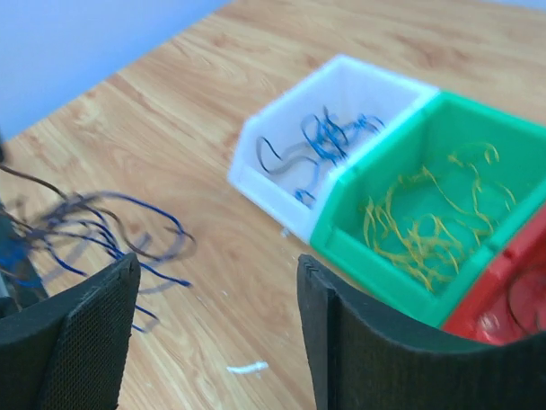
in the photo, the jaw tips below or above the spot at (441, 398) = above
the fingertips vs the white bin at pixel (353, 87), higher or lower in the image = lower
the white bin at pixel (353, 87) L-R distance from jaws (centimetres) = right by 13.4
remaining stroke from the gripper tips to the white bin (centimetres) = 29.5
